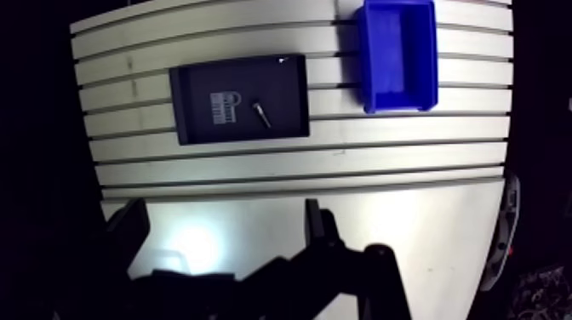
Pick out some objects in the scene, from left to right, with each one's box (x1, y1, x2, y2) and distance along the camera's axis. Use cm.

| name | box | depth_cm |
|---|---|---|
| black tray | [169, 54, 309, 145] | 49.9 |
| blue plastic bin | [358, 0, 438, 113] | 47.0 |

